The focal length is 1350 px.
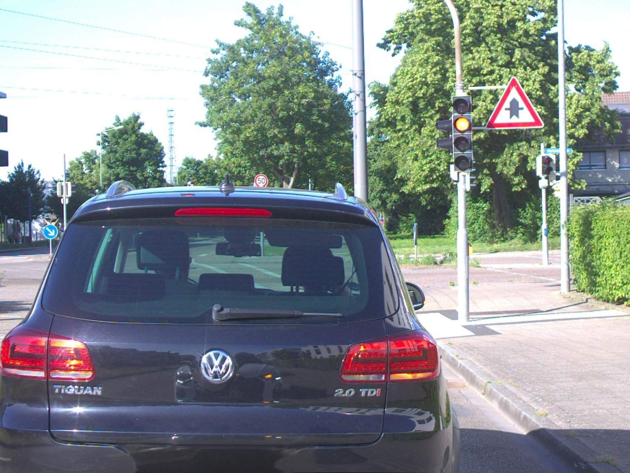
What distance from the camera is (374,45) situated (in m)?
51.6

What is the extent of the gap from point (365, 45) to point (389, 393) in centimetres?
4753

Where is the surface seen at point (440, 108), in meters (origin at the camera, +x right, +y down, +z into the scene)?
(4.55, -4.64, 49.15)

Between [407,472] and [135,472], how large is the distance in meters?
0.94

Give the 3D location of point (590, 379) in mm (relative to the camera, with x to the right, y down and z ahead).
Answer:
(2480, 1278, 12171)

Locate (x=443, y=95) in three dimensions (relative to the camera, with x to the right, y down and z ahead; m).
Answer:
(4.64, -5.06, 48.92)

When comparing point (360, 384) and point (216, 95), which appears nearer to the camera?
point (360, 384)

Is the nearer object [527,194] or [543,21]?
[543,21]

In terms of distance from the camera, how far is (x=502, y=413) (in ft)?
36.7

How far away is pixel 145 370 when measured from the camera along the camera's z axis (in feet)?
15.2

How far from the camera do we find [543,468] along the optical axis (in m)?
8.63

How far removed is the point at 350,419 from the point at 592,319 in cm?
1481

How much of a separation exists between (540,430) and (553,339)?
637 cm

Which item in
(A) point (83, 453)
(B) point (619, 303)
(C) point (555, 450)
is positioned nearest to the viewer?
(A) point (83, 453)

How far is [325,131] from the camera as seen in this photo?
2721 inches

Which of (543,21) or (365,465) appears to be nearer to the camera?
(365,465)

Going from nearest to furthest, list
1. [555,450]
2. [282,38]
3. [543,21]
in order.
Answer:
[555,450] < [543,21] < [282,38]

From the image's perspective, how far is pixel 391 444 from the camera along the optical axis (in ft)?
15.3

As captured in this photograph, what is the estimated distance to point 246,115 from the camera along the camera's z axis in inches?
2660

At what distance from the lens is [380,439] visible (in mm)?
4667

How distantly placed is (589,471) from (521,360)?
587 centimetres

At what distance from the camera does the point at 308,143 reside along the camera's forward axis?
2665 inches

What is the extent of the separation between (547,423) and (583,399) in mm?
1292
